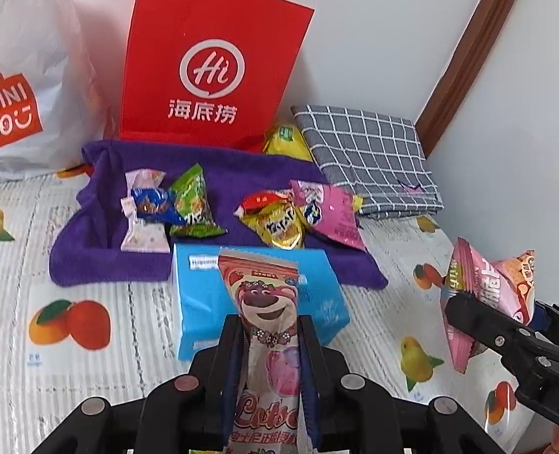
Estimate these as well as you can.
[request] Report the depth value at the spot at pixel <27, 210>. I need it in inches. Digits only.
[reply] 11.0
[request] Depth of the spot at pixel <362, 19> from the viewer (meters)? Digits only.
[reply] 0.470
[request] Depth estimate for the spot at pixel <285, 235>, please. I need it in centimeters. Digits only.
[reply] 35.4
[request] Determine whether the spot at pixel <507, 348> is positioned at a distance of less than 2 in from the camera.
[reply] No.
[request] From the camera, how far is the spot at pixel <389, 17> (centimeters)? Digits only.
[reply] 47.6
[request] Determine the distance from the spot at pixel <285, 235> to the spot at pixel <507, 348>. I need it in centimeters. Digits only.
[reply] 27.1
